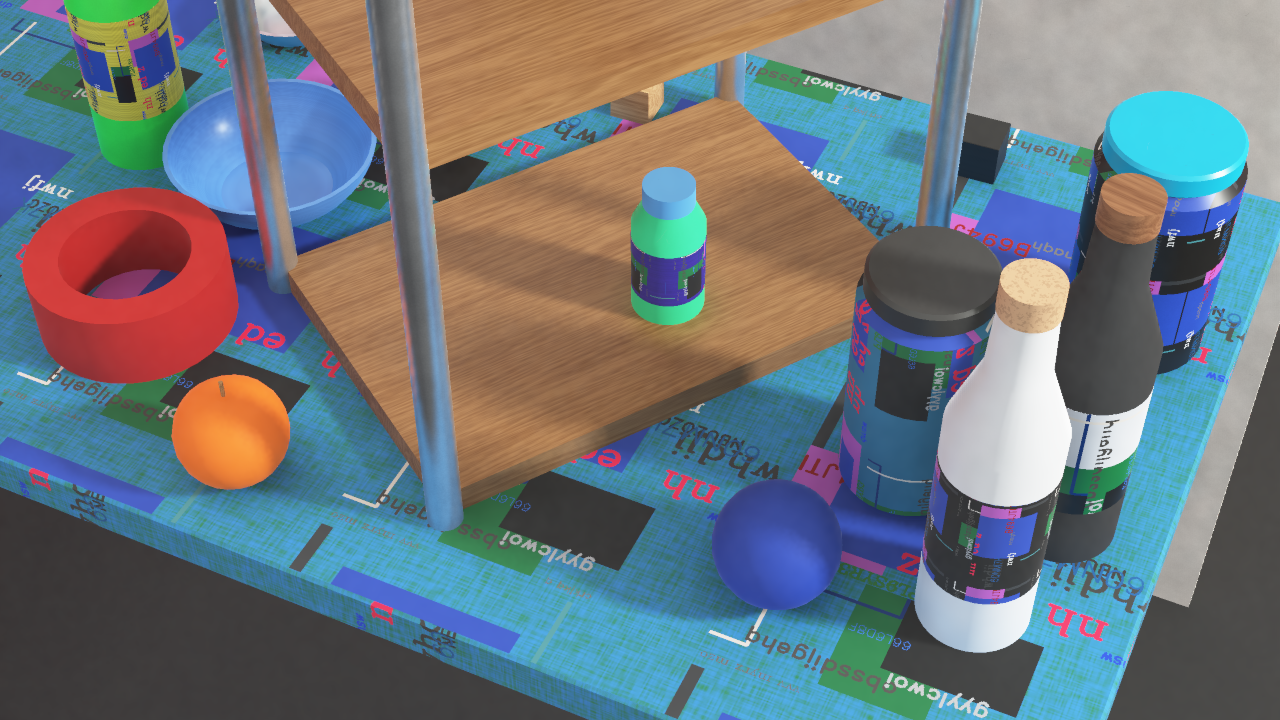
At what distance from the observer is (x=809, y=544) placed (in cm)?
99.8

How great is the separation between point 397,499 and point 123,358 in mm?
184

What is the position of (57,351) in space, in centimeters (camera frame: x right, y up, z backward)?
(-33.4, 0.5, -115.4)

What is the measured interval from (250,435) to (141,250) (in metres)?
0.20

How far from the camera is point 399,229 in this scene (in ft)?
3.03

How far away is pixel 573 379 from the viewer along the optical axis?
3.712ft

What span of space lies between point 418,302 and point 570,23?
5.99 inches

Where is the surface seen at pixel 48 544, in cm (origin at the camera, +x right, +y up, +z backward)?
(-58.3, -18.2, -198.4)

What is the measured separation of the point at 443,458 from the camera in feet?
3.40

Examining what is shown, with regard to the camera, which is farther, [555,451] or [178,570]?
[178,570]

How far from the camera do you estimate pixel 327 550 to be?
3.504 ft

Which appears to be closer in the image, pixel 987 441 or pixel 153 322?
pixel 987 441

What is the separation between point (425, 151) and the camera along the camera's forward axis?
897 mm

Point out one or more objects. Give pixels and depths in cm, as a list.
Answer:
- jar (911, 358): 99.2 cm
- bottle (998, 472): 92.3 cm

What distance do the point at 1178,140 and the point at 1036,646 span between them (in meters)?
0.28

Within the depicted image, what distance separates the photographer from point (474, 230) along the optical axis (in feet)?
4.00

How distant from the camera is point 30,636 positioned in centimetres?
190.6

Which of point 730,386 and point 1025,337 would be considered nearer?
point 1025,337
